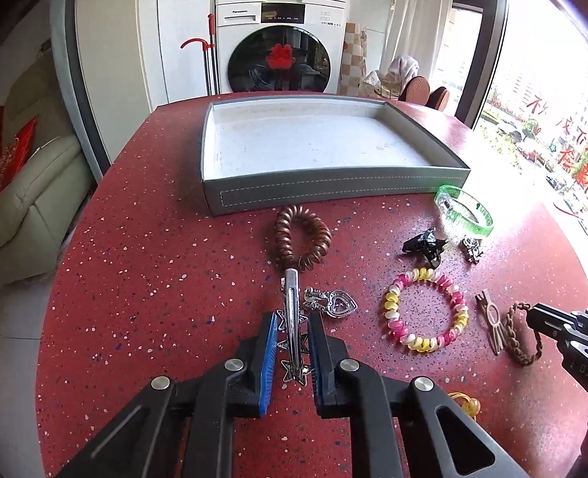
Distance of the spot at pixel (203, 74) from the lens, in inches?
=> 34.9 inches
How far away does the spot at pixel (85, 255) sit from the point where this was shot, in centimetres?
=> 16.1 centimetres
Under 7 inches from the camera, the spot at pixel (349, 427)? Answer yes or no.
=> Yes
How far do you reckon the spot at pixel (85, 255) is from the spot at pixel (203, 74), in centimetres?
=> 110.4 centimetres
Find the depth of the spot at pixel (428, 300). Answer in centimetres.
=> 15.1 centimetres
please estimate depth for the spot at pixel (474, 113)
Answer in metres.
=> 0.765 metres
